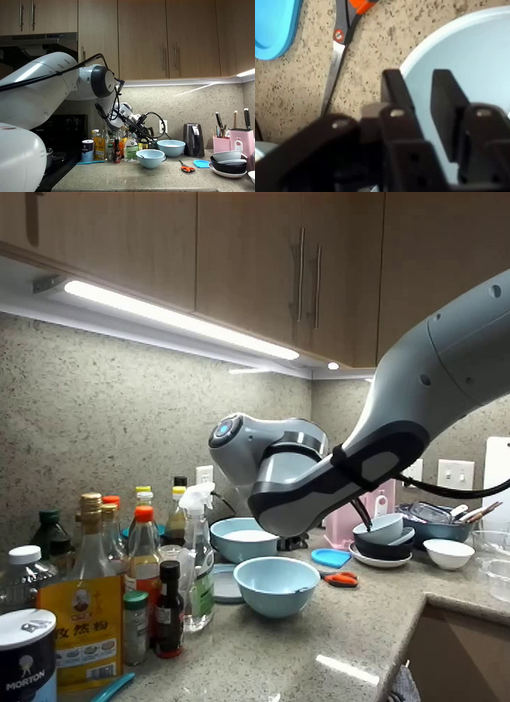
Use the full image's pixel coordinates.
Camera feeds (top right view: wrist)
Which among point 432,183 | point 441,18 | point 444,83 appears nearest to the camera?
point 432,183

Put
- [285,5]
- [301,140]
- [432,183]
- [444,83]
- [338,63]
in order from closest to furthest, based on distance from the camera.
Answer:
[432,183] < [301,140] < [444,83] < [338,63] < [285,5]

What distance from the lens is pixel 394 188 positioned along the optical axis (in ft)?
0.30

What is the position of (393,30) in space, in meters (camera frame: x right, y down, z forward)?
(0.010, -0.059, 0.364)

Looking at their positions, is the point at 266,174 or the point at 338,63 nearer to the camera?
the point at 266,174

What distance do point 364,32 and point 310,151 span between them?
288 millimetres

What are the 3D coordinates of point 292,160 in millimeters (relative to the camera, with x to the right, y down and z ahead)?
(-24, 17, 105)

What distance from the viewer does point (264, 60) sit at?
18.58 inches

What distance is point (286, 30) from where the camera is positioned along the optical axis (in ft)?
1.45

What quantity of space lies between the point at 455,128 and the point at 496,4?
0.18m

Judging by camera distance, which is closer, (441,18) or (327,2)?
(441,18)

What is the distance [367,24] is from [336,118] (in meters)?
0.27

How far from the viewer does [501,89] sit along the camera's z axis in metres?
0.29

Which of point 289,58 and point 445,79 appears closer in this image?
point 445,79

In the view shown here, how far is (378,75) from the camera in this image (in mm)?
382

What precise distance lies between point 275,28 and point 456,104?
0.36m

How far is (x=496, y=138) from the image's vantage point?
122mm

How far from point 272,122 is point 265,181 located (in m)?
0.42

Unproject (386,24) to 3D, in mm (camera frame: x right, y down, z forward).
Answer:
(4, -65, 368)

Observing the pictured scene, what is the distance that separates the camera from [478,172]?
5.01 inches

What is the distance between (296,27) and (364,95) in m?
0.12

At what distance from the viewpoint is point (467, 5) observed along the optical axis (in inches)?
12.50

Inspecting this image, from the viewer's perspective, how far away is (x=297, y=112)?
46.6cm
